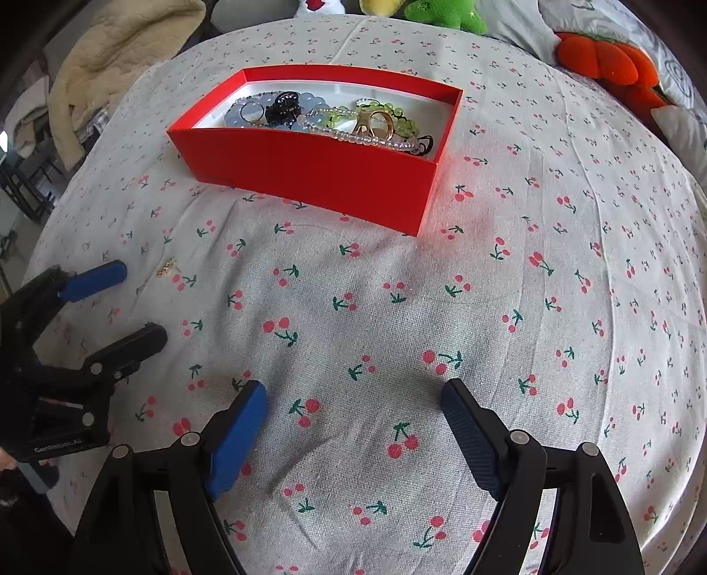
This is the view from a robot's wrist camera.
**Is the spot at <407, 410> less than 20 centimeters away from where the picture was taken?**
Yep.

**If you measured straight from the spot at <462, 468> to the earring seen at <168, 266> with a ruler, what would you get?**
Approx. 20.0 centimeters.

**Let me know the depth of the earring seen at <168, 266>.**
Approx. 14.5 centimeters.

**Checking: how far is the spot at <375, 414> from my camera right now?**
Approx. 11.3 centimeters.

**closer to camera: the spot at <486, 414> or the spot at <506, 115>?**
The spot at <486, 414>.

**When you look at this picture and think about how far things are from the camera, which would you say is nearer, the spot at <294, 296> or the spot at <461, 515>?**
The spot at <461, 515>.

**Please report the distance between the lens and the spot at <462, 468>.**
Approx. 9.9 centimeters.

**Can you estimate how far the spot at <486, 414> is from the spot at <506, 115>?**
Approx. 27.6 centimeters.

